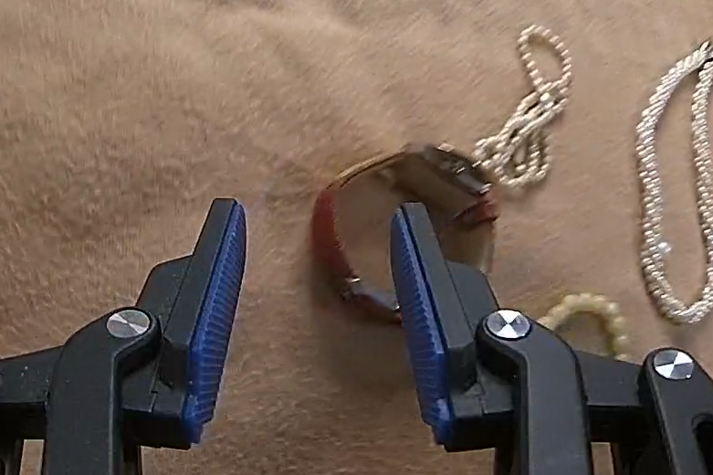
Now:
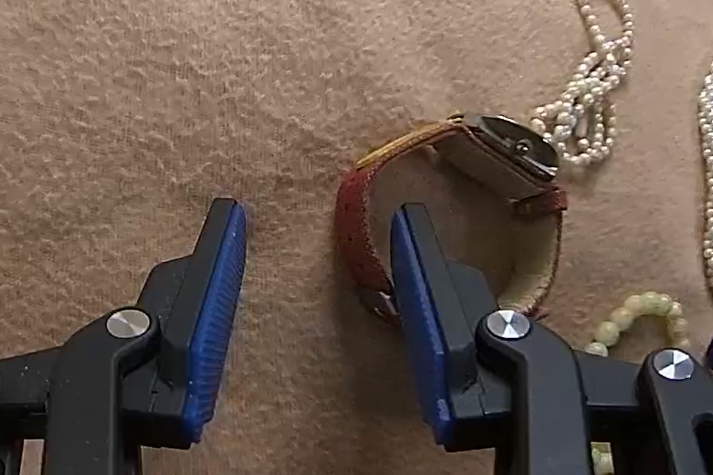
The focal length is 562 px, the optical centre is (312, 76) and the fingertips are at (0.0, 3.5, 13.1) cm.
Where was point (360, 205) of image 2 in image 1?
[330, 214]
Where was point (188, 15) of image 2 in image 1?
[196, 71]
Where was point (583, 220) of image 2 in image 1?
[521, 231]
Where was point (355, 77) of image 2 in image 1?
[326, 117]
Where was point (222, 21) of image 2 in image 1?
[222, 76]
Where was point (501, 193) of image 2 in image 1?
[445, 207]
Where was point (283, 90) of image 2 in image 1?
[269, 128]
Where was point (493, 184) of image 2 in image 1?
[437, 199]
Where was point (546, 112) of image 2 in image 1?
[486, 143]
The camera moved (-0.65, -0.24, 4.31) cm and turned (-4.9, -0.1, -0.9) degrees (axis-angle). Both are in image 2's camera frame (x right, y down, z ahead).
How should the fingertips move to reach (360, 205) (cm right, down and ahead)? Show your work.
Match in image 1: (330, 214)
Lens distortion: small
Corrected for the turn = (330, 214) rotated by (4.9, 0.1, 0.9) degrees = (329, 164)
Shift in y = 164 - 205 = -41 px
Pixels from centre = 164 - 76 = 88 px
Depth = (focal length × move down - pixels from centre × move ahead) / shift = (562 × (-0.24) - 88 × 4.31) / (-41) = (-134.88 - 379.28) / (-41) = -514.16 / (-41) = 12.5 cm
Right of the camera = (x - centre x) × depth / focal length = (360 - 312) × 12.5 / 562 = 1.1 cm
Down from the camera = (y - centre y) × depth / focal length = (205 - 76) × 12.5 / 562 = 2.9 cm
Offset = (right, down, depth) - fingertips = (1.1, 2.9, 12.5) - (0.0, 3.5, 13.1) = (1.1, -0.6, -0.6) cm
Between the fingers? yes
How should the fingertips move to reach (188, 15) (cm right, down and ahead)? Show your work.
Match in image 1: (196, 71)
Lens distortion: small
Corrected for the turn = (196, 71) rotated by (4.9, 0.1, 0.9) degrees = (197, 21)
Shift in x = 197 - 188 = 9 px, too small to triangulate
Depth ≈ 14.0 cm
Right of the camera = (x - centre x) × depth / focal length = (188 - 312) × 14.0 / 562 = -3.1 cm
Down from the camera = (y - centre y) × depth / focal length = (15 - 76) × 14.0 / 562 = -1.5 cm
Offset = (right, down, depth) - fingertips = (-3.1, -1.5, 14.0) - (0.0, 3.5, 13.1) = (-3.1, -5.0, 0.9) cm
Between the fingers? no
